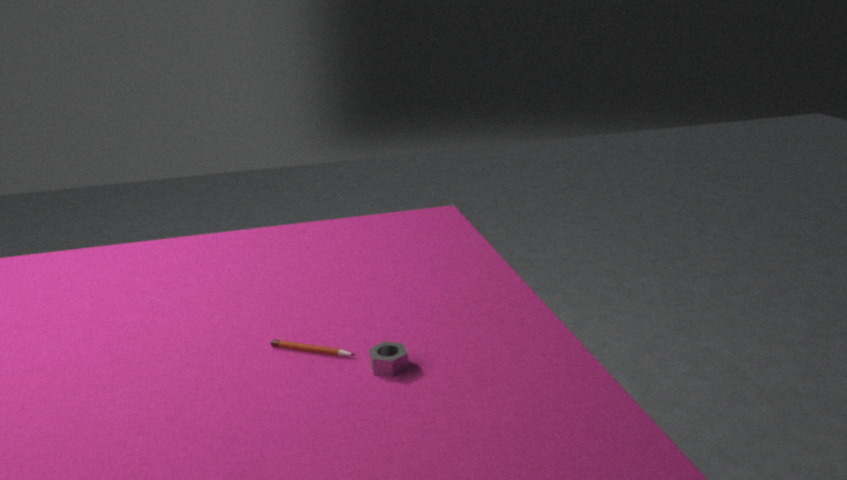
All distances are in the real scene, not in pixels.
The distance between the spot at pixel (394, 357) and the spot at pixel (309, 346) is 11.3 centimetres.
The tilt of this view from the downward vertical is 69°.
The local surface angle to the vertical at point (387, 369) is 0°.
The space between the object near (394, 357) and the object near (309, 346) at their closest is 2.4 centimetres.
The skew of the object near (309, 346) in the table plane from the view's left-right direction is 19°.
